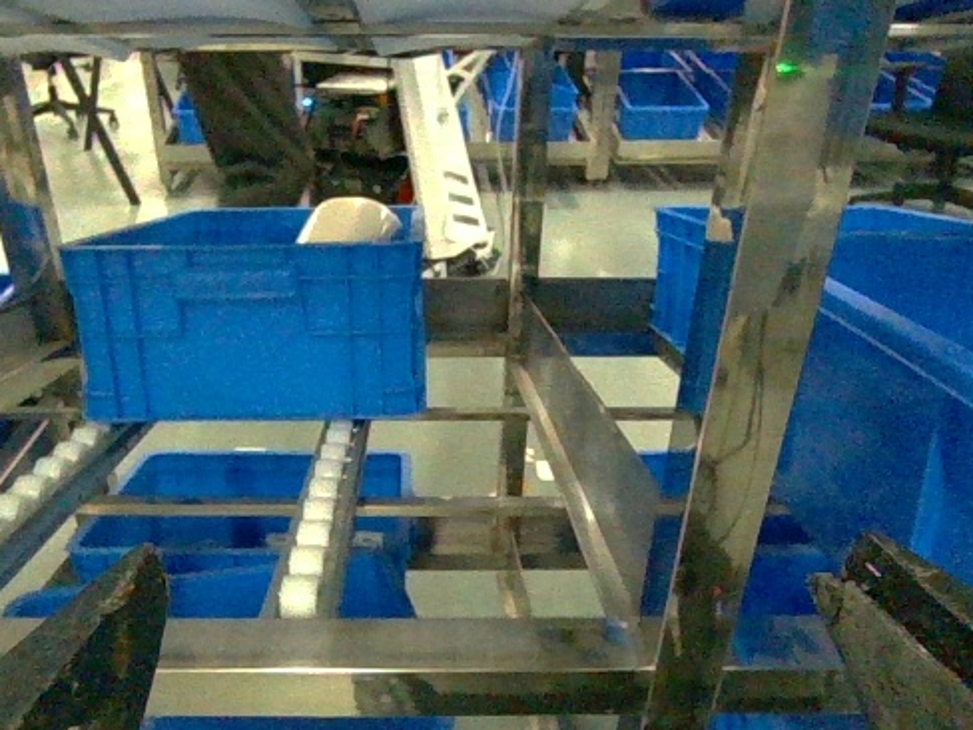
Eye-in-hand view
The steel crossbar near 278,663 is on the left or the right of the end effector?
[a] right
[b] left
b
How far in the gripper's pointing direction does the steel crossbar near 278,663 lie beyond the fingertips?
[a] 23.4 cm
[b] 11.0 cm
a
